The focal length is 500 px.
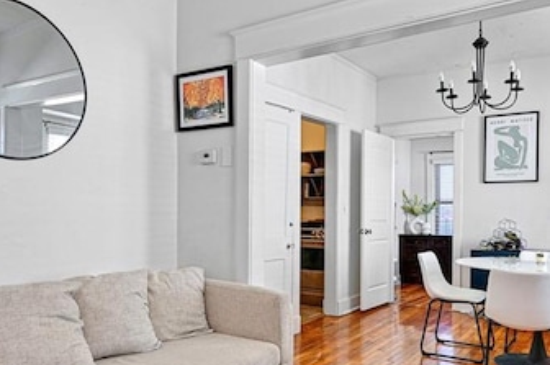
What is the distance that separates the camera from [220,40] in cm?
328

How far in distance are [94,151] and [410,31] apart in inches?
73.1

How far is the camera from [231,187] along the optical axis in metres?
3.19

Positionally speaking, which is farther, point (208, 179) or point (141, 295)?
point (208, 179)

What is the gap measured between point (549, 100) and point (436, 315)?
8.22ft

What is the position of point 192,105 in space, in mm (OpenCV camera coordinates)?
(-546, -501, 3350)

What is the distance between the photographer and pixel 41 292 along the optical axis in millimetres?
2150

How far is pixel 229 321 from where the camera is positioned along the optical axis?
273 centimetres

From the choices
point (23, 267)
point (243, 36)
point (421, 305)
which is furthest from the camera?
point (421, 305)

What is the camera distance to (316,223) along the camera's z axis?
6193mm

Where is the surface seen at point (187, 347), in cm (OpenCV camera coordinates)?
(-43, 81, 240)

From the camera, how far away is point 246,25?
3.15 meters

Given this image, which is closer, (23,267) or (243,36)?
(23,267)

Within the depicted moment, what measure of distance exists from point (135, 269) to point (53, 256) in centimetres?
56

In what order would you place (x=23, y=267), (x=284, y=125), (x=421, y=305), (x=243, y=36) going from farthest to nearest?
1. (x=421, y=305)
2. (x=284, y=125)
3. (x=243, y=36)
4. (x=23, y=267)

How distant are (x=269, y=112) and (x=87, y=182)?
1.94 metres

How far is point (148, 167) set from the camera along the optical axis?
3.21 meters

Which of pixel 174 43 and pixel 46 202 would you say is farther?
pixel 174 43

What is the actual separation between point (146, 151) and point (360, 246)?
2882 mm

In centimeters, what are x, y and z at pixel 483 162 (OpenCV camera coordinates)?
(226, -20, 540)

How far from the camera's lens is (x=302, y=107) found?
4716 millimetres

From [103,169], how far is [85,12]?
2.91ft

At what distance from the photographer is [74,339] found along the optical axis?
6.80 feet
